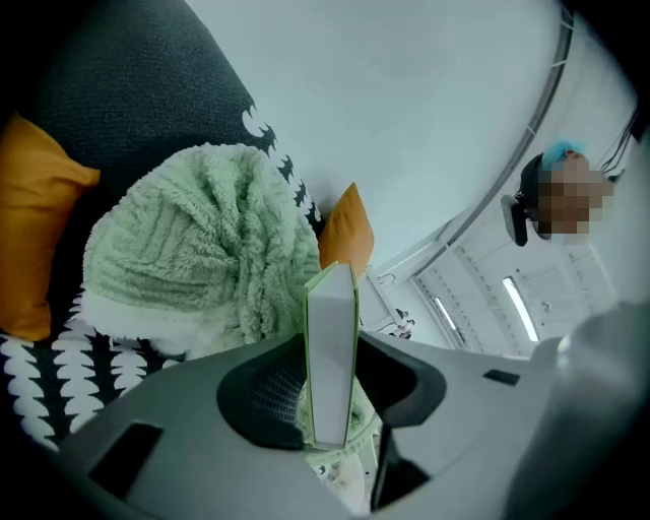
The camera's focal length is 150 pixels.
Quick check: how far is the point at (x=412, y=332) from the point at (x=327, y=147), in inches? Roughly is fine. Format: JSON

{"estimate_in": 228}

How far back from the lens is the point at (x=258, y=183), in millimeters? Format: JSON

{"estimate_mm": 142}

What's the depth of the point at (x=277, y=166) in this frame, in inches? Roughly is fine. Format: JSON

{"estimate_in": 9}

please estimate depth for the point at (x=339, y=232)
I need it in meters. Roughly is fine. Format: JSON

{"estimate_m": 0.38}

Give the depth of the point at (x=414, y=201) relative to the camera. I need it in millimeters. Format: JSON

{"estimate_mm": 686}

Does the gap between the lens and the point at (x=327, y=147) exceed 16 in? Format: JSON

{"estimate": false}

